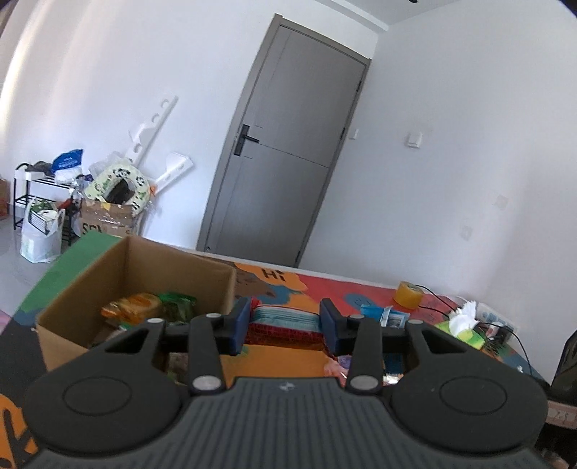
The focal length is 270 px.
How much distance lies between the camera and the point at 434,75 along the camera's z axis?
3.698ft

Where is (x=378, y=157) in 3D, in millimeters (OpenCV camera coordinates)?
(576, -523, 1553)

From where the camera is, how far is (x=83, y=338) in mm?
202

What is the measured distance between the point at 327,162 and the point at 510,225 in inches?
60.07

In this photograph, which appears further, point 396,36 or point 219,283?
point 396,36

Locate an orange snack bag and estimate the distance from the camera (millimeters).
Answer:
[132,307], 256 millimeters

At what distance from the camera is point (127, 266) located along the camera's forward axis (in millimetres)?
312

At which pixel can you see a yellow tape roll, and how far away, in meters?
[408, 294], 0.659 meters

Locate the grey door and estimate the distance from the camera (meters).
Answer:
(285,152), 1.923 meters

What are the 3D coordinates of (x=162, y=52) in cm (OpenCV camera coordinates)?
(-85.6, -130.6, 137.7)

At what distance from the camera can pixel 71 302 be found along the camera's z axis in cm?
17.7

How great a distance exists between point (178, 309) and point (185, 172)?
5.431 feet

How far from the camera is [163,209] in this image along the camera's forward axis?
1805 millimetres

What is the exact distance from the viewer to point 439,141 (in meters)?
1.098

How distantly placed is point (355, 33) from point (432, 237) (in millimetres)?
1778

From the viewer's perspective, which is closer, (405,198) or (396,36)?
(405,198)

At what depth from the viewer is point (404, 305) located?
66.1 centimetres

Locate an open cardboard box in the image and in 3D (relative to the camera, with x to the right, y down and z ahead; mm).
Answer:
[173,267], at (-144, 34, 323)

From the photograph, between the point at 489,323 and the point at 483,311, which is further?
the point at 483,311

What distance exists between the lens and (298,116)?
1844 mm

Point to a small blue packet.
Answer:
(382, 314)

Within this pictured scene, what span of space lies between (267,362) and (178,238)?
5.868ft

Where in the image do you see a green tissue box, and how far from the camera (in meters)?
[465, 332], 0.440 meters
